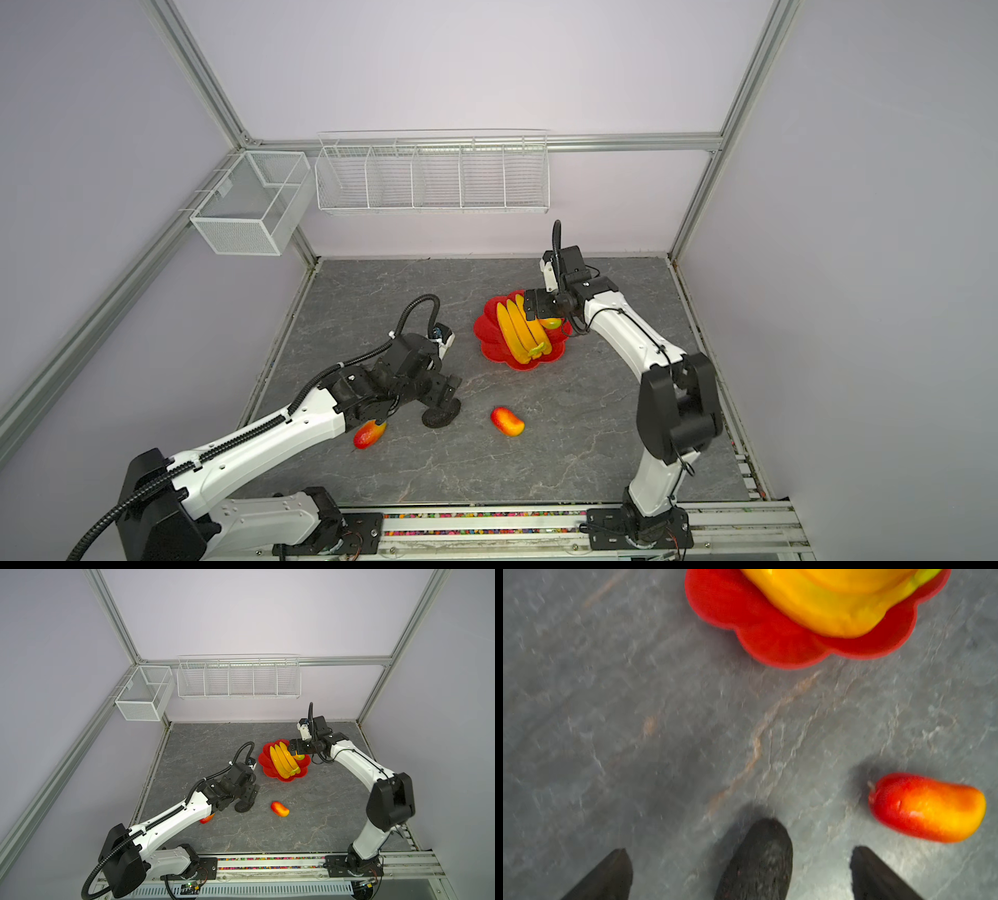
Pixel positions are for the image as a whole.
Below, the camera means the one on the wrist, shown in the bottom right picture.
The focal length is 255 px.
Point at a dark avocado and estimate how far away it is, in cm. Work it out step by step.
Location: (753, 885)
Edges: (722, 875), (785, 897)
Apparent span = √((785 - 722)² + (897 - 875)²) = 67 px
Actual span ≈ 4.9 cm
Distance from the camera = focal length · actual span / apparent span = 255 · 4.9 / 67 = 18.6 cm
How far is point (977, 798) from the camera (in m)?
0.196
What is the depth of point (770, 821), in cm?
21.6
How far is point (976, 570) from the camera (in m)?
0.284
